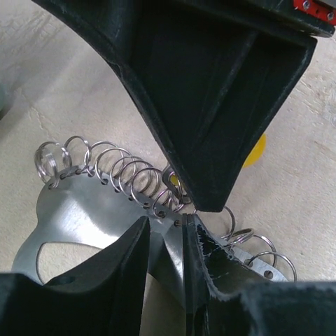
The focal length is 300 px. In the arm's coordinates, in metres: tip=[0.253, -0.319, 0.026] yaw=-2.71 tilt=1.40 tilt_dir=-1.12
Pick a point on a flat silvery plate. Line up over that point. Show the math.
Flat silvery plate: at (73, 211)
Spot straight below the gripper: (172, 229)
Offset right in the picture ≈ -0.057 m
Offset up in the picture ≈ 0.013 m
Picture right, in the arm's axes = (cos(yaw), sin(yaw)) = (cos(-2.71), sin(-2.71)) = (-0.908, -0.418)
Picture up, in the arm's axes = (-sin(yaw), cos(yaw)) = (0.418, -0.908)
Move = offset right × picture right + offset up × picture up = -0.057 × (-0.908, -0.418) + 0.013 × (0.418, -0.908) = (0.057, 0.012) m
New position = tip + move = (0.253, -0.319) + (0.057, 0.012) = (0.310, -0.307) m
Distance to move = √(0.057² + 0.012²) = 0.058 m
Lined up already (within 0.02 m)? 0.058 ≥ 0.02, so no
